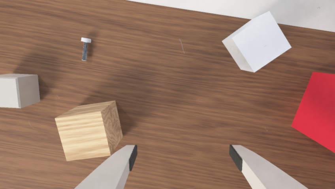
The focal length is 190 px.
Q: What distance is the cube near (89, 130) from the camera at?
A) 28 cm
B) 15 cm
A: B) 15 cm
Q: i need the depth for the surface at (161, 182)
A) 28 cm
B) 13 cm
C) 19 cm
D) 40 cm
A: C) 19 cm
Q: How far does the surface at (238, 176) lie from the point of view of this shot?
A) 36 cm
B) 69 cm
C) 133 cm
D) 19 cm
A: D) 19 cm
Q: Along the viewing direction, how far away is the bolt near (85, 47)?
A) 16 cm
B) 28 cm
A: A) 16 cm
